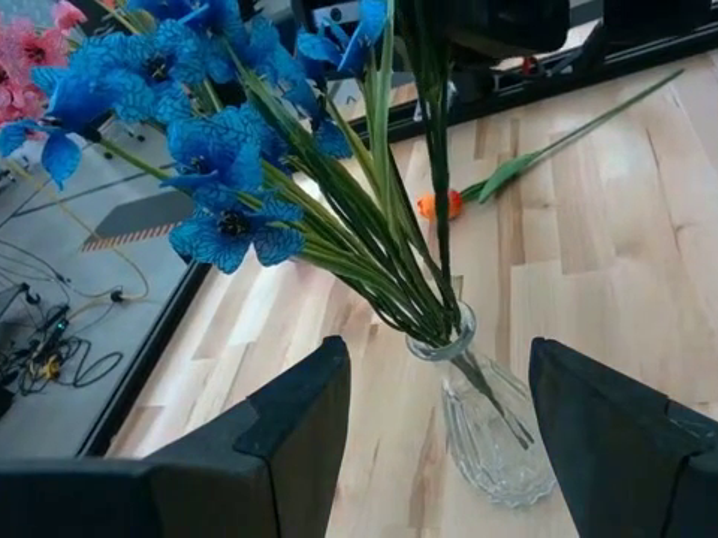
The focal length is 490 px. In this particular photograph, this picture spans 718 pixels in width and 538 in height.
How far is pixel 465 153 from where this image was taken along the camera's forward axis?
58.3 cm

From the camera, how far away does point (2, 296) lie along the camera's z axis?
3177mm

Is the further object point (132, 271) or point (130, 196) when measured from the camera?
point (130, 196)

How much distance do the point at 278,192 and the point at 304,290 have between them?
0.399m

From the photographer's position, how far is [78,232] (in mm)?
3685

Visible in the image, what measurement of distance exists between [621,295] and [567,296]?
4.0 cm

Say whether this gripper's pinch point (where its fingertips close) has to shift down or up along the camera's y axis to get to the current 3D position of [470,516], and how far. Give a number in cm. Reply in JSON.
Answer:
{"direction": "down", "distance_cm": 13.6}

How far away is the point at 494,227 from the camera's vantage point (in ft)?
1.538

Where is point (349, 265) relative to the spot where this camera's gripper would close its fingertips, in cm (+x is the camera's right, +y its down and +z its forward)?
(-2.2, -2.1, 7.1)

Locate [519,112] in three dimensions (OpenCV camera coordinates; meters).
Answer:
(0.201, -0.195, 0.590)

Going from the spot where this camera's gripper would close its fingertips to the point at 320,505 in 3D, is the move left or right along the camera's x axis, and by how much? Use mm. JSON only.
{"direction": "left", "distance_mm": 25}

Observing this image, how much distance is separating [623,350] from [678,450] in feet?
0.999

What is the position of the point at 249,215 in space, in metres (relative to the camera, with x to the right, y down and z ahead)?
(-0.031, -0.015, 0.139)

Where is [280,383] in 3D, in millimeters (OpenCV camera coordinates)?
(-13, 19, 82)

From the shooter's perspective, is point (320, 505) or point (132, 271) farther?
point (132, 271)

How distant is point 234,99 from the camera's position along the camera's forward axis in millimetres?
136

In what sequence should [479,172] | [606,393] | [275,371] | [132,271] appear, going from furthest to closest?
[132,271] → [479,172] → [275,371] → [606,393]

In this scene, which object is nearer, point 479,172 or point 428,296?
point 428,296

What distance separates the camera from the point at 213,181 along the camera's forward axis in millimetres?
134

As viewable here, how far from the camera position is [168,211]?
10.729 feet

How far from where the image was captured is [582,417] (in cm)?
7.8

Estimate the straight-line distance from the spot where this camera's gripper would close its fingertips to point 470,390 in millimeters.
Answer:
152

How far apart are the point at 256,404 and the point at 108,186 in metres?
4.654

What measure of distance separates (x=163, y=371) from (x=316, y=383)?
529 mm

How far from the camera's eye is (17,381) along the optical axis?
255.1cm

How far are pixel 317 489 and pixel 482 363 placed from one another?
0.596ft

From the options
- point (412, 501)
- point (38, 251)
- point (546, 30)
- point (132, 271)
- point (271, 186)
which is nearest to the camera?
point (271, 186)
